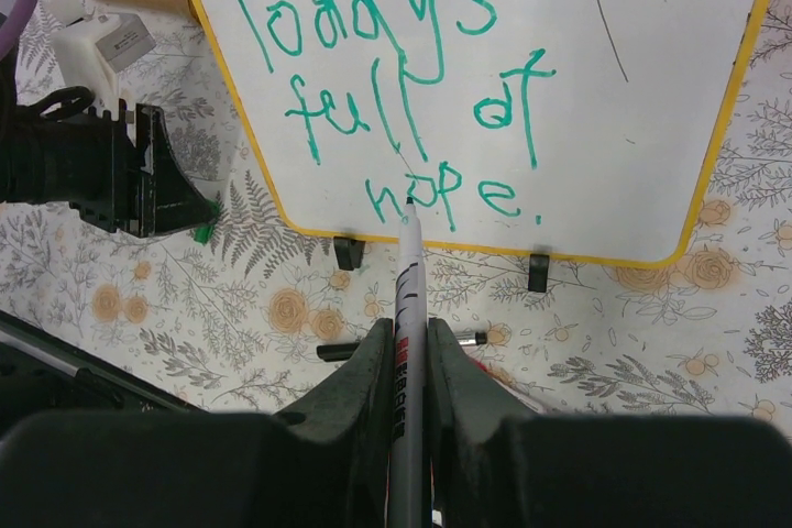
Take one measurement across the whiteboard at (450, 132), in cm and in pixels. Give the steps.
Physical size ≈ 29.5 cm
Edges: (249, 132), (722, 132)
Size in pixels = 722 - 249 = 473 px
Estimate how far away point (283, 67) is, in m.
0.296
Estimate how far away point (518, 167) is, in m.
0.296
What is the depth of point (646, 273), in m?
0.336
